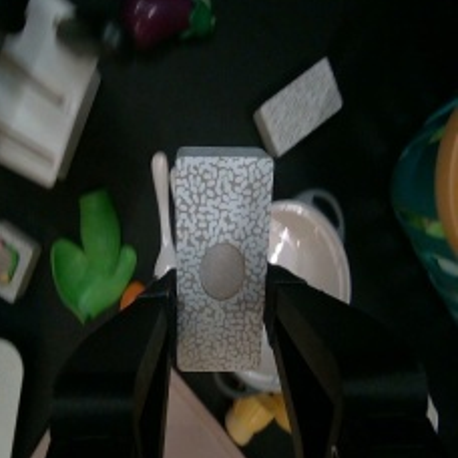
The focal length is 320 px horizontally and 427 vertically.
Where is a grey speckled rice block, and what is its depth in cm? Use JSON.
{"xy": [217, 278], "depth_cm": 12.4}
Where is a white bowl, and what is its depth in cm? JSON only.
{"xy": [316, 248], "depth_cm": 28.6}
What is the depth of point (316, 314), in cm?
9.3
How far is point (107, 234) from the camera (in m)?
0.272
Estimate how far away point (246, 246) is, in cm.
12.2
